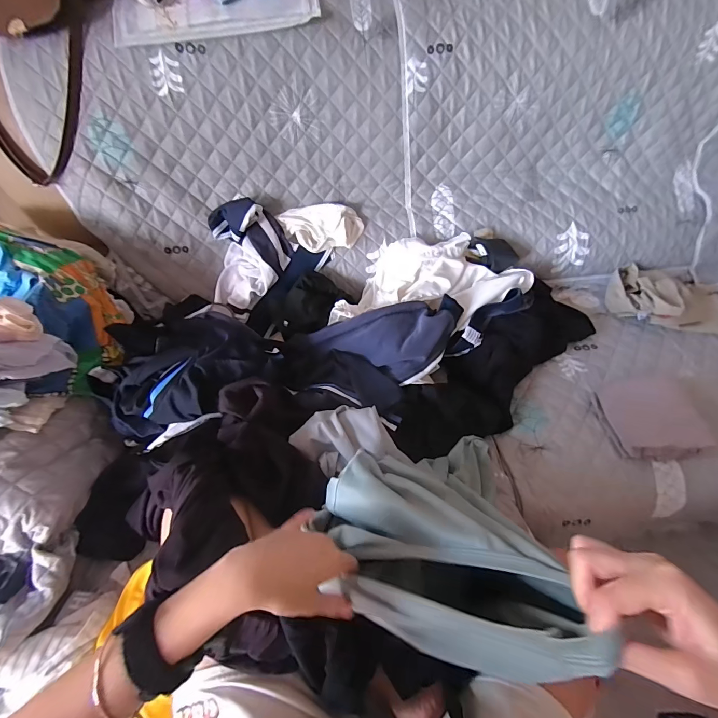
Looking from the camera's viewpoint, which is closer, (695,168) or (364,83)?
(364,83)

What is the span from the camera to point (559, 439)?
69.5cm

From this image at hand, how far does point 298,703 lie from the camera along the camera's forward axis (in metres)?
0.427

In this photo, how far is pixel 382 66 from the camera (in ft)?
2.265

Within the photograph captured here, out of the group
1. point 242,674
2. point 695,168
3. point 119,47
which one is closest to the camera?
point 242,674

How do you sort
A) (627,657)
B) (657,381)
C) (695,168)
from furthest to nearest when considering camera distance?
(695,168), (657,381), (627,657)

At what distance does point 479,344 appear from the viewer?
0.767 m

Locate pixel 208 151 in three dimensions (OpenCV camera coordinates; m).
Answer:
(-0.306, -0.421, 0.744)

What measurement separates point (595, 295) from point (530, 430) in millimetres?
456

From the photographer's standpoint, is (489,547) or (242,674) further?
(242,674)

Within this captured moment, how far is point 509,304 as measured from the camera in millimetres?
786

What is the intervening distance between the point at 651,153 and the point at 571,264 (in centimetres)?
31.0

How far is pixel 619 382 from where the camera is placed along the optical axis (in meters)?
0.754

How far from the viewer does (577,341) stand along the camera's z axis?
0.809 m

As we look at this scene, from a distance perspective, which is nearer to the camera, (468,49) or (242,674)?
(242,674)

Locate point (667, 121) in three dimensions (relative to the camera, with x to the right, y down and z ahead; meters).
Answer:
(0.700, -0.538, 0.830)

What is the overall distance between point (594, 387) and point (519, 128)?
0.575 metres

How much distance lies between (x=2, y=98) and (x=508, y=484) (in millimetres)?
1149

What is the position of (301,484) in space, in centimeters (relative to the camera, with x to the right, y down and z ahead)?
(-8.9, 19.3, 56.3)

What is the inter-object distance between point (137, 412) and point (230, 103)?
596 mm

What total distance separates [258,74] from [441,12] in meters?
0.361

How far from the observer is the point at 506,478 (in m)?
0.675

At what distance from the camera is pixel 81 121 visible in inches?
26.61
